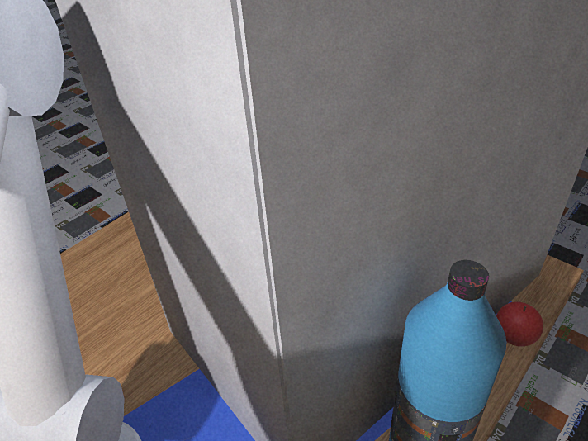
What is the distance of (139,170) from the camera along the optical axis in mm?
481

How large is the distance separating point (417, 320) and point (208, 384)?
0.359 meters

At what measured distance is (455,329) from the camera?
41.6 cm

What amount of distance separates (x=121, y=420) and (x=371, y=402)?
0.919ft

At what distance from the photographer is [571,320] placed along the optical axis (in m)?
1.474

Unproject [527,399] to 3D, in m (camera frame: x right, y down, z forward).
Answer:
(0.598, 0.458, 1.298)

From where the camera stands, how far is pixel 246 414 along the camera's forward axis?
0.598m

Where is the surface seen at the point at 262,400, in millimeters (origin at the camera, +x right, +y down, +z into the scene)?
(-32, 181, 508)

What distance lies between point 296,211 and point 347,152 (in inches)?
2.02

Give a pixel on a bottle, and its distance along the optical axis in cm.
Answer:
(446, 368), 42.6 cm

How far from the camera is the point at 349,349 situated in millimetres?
480

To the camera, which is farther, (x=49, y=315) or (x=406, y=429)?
(x=406, y=429)

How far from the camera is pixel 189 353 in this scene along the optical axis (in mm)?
719

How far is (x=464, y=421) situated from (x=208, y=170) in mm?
341

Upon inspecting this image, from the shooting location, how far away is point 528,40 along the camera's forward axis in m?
0.412

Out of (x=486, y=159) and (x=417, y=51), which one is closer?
(x=417, y=51)

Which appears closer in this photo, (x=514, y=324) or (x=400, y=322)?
(x=400, y=322)

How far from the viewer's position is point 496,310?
2.451 ft
